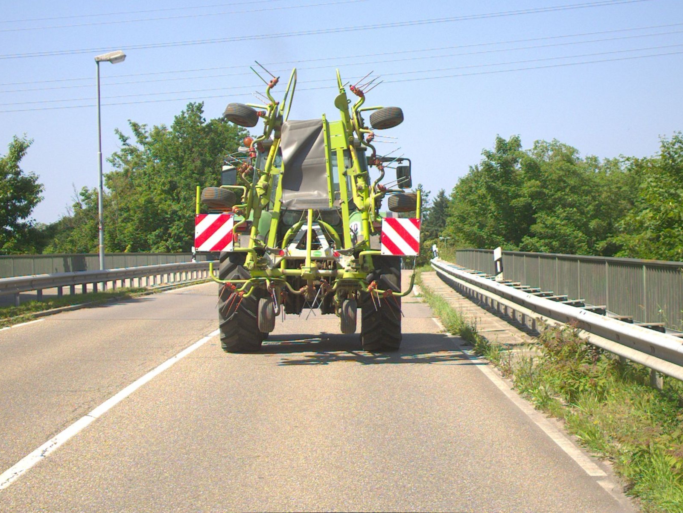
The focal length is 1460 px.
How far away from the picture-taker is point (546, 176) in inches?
2375

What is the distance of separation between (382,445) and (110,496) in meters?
2.49

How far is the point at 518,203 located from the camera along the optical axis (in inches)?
2398

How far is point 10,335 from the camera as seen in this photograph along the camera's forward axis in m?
20.9

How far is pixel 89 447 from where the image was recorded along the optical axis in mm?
10109

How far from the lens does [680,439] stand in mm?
9232

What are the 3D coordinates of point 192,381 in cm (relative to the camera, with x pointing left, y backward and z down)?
(147, -1445, 123)

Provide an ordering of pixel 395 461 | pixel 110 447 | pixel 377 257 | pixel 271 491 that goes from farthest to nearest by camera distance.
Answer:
pixel 377 257 > pixel 110 447 > pixel 395 461 > pixel 271 491

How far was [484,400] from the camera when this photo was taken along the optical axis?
1294cm

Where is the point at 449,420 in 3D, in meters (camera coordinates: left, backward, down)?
(-0.85, -11.56, 1.28)

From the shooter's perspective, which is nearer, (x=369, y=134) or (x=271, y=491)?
(x=271, y=491)

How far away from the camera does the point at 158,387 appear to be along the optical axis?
13957 millimetres

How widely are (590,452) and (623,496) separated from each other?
5.15ft

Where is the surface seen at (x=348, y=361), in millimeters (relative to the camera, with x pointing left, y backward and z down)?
(-85, -16654, 1184)

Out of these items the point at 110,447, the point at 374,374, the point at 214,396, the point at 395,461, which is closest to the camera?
the point at 395,461

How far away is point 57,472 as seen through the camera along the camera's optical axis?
29.8 ft

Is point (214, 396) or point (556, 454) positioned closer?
point (556, 454)

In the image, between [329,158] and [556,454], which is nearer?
[556,454]

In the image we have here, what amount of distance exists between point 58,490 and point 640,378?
573cm

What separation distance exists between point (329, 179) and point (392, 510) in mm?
8334

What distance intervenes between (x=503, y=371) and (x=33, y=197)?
40.3 metres

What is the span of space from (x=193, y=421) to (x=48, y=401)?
6.16 ft

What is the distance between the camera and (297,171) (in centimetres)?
1593
